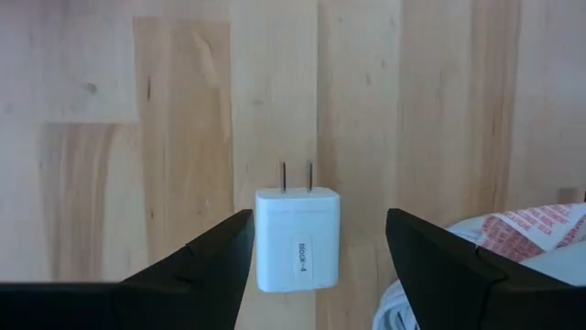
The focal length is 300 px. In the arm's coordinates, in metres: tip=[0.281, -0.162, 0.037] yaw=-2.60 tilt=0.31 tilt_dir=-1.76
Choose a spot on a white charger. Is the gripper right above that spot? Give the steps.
White charger: pixel (298, 211)
Spot straight below the gripper: (308, 205)
Error right in the image ≈ -0.005 m
Error up in the image ≈ -0.002 m
Image right, in the arm's axes = (cos(yaw), sin(yaw)) = (cos(-2.60), sin(-2.60)) = (-0.857, -0.516)
Image up, in the arm's axes = (-sin(yaw), cos(yaw)) = (0.516, -0.857)
Move = error right × image right + error up × image up = -0.005 × (-0.857, -0.516) + (-0.002) × (0.516, -0.857) = (0.003, 0.004) m
New position = tip + move = (0.281, -0.162) + (0.003, 0.004) = (0.284, -0.158) m
Distance to move = √(0.003² + 0.004²) = 0.005 m
Lined up (within 0.02 m)? 0.005 < 0.02, so yes
